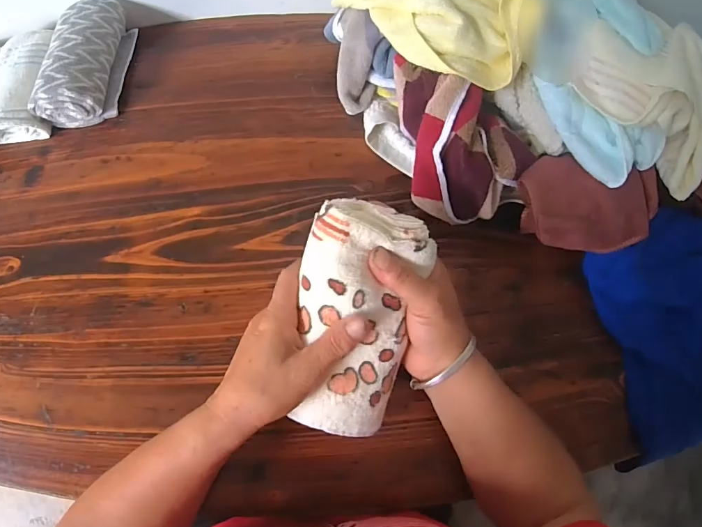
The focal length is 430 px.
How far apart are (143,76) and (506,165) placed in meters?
0.43

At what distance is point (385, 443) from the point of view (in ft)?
1.18

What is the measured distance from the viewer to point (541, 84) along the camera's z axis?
1.219ft

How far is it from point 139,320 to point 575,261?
0.48 m

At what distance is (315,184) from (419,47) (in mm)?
176

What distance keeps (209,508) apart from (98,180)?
364mm

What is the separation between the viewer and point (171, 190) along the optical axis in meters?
0.42

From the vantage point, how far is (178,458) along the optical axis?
10.56 inches

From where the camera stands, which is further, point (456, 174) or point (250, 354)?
point (456, 174)

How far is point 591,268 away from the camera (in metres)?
0.43

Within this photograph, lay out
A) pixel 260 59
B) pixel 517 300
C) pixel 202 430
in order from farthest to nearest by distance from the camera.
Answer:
pixel 260 59 > pixel 517 300 > pixel 202 430

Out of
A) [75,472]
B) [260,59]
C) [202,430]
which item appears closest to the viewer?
[202,430]

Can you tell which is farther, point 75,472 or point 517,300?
point 517,300

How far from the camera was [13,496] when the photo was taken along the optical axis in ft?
2.83

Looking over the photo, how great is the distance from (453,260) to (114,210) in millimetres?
355

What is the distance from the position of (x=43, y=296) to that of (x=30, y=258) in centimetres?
5.1

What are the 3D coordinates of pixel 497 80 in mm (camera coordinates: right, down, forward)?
(149, -174, 373)

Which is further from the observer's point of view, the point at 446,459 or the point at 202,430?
the point at 446,459

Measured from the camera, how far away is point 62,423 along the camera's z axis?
0.32 metres

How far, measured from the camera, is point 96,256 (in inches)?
15.01

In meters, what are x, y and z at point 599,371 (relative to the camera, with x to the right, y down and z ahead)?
(0.292, 0.114, 0.423)

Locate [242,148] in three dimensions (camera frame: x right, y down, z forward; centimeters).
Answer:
(-11.2, -12.5, 44.1)

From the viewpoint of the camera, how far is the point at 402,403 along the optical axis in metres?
0.39
